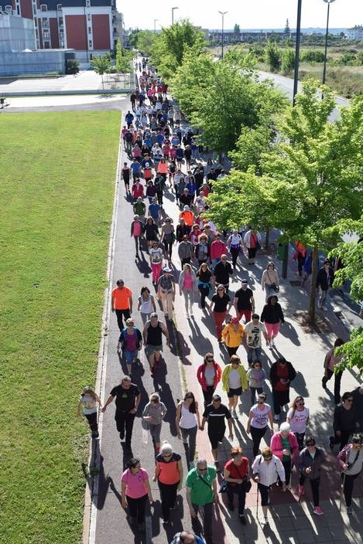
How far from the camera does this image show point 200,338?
12.7 metres

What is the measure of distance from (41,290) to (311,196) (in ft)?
24.7

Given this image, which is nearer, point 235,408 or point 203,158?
point 235,408

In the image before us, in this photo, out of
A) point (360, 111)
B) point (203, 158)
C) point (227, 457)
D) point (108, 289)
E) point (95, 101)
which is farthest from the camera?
point (95, 101)

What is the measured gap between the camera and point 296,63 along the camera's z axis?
1602 centimetres

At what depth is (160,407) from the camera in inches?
342

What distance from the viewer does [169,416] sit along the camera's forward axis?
10079 mm

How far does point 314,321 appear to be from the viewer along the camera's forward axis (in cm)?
1330

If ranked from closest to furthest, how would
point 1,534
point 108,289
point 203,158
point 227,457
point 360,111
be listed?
point 1,534 → point 227,457 → point 360,111 → point 108,289 → point 203,158

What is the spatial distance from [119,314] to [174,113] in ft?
102

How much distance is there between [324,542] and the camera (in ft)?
24.8

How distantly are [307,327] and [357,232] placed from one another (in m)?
4.25

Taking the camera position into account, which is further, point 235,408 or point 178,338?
point 178,338

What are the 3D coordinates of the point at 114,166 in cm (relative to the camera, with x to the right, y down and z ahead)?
(-341, -542, 2874)

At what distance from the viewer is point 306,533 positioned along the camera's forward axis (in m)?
7.70

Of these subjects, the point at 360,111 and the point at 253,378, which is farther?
the point at 360,111

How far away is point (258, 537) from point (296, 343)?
214 inches

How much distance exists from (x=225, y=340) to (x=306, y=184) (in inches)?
147

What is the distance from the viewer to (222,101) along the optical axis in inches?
826

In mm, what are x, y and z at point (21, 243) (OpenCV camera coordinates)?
(-5330, -969, 18732)

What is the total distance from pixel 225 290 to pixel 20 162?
21.1 meters

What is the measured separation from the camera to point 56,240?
18866 millimetres

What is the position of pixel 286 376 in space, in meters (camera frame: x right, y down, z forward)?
(1.76, 1.75, 9.48)
